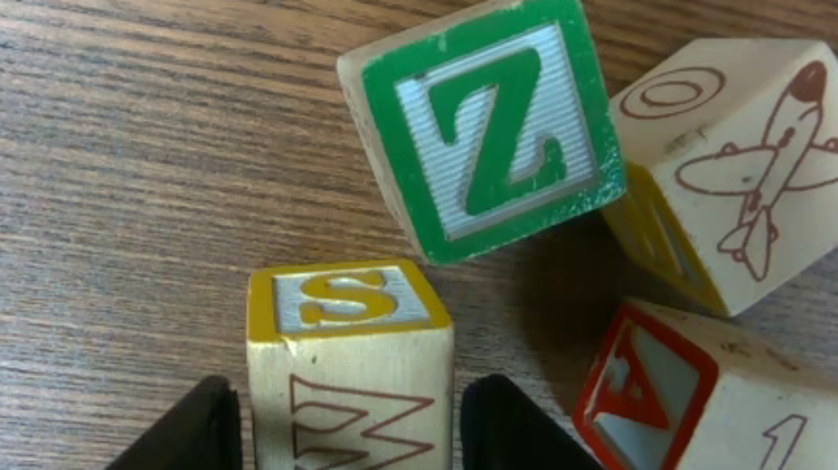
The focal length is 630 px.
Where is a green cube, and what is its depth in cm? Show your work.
Position in the image: (478, 101)
Endpoints: (451, 16), (529, 234)
Span in pixels = √((529 − 451)² + (234 − 16)²) = 232 px
Actual span ≈ 3.1 cm
Depth = focal length × actual span ÷ span in pixels = 630 × 3.1 ÷ 232 = 8.4 cm
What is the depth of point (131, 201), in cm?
10.9
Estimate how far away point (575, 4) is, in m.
0.079
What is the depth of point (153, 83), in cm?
10.5
